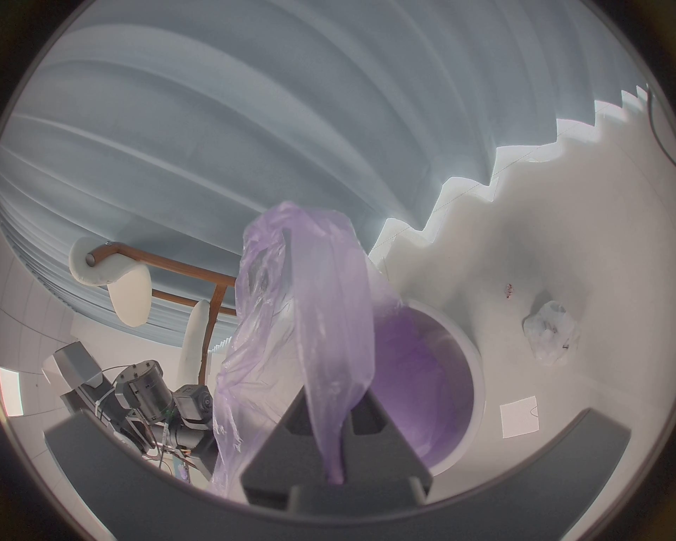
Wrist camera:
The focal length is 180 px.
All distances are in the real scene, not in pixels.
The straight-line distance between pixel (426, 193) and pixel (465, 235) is 14 cm.
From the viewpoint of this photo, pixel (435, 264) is 43 cm away.
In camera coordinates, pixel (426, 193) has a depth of 40 cm.
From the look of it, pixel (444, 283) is 40 cm from the camera.
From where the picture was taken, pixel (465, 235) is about 39 cm away.
